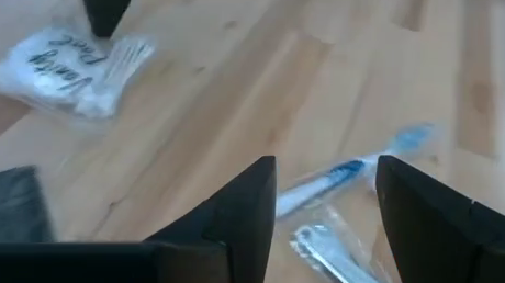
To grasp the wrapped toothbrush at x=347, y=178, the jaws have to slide right.
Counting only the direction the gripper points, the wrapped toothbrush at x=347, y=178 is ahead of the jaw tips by one hundred thirty-eight millimetres.
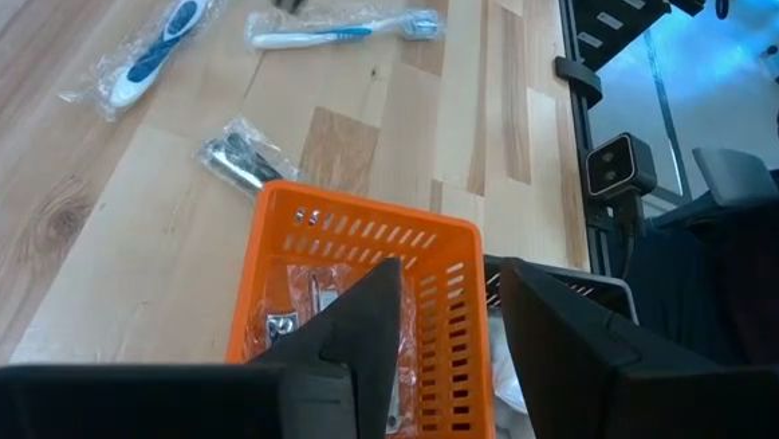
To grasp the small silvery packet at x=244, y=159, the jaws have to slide left.
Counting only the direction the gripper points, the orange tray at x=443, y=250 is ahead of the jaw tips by one hundred twenty-three millimetres.
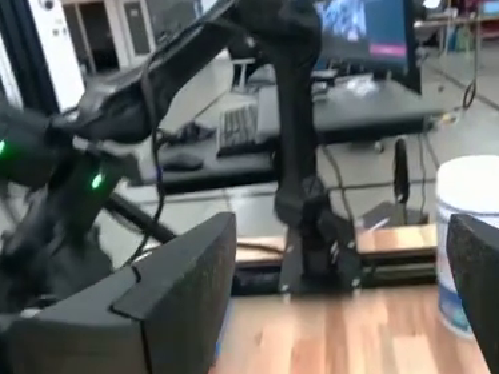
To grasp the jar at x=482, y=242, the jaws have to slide right.
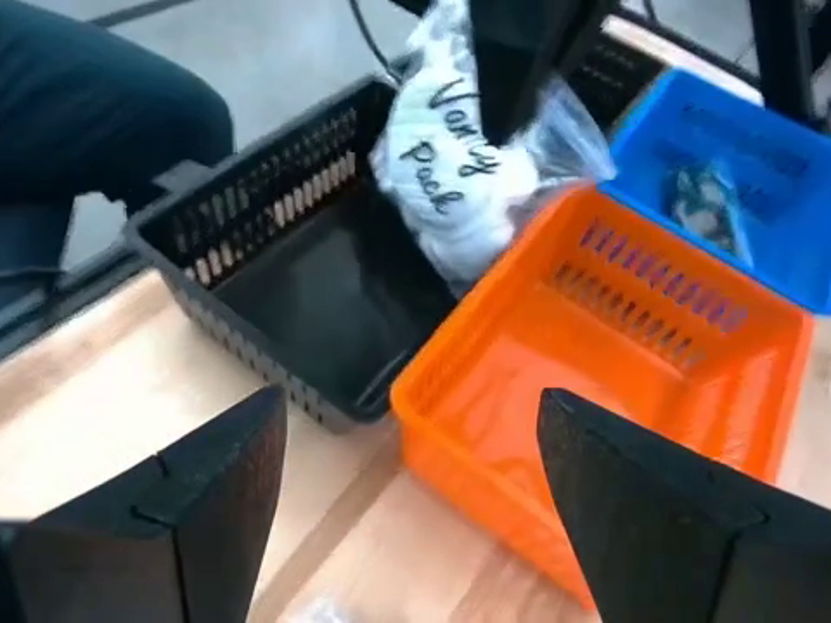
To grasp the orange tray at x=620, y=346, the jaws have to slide right.
